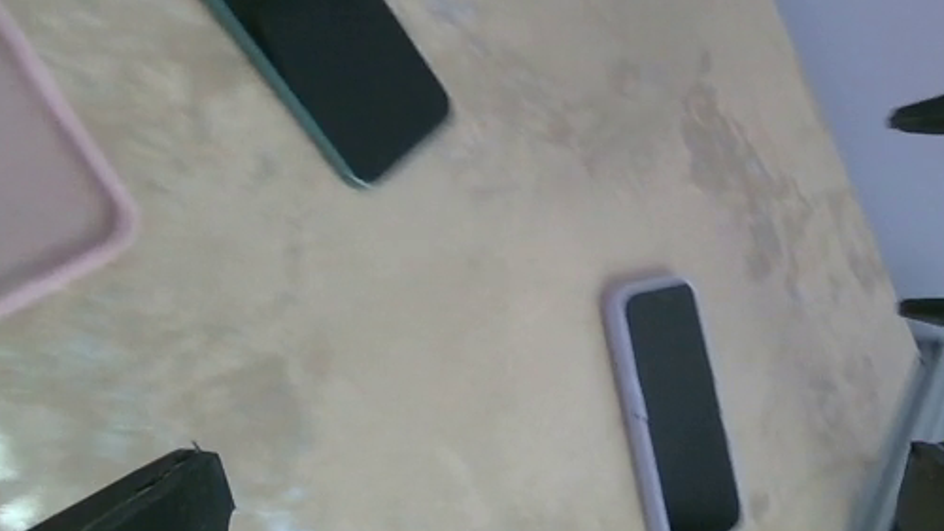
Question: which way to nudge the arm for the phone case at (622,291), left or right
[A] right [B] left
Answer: [A]

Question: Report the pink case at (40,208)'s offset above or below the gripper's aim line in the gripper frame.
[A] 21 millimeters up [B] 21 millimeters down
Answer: [B]

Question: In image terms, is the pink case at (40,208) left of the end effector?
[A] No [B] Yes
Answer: [B]

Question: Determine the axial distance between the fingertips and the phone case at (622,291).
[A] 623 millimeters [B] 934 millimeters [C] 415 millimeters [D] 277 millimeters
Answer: [D]

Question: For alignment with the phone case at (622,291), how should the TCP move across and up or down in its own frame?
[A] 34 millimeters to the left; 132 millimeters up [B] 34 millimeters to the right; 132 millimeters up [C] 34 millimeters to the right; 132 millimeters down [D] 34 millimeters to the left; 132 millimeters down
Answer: [C]

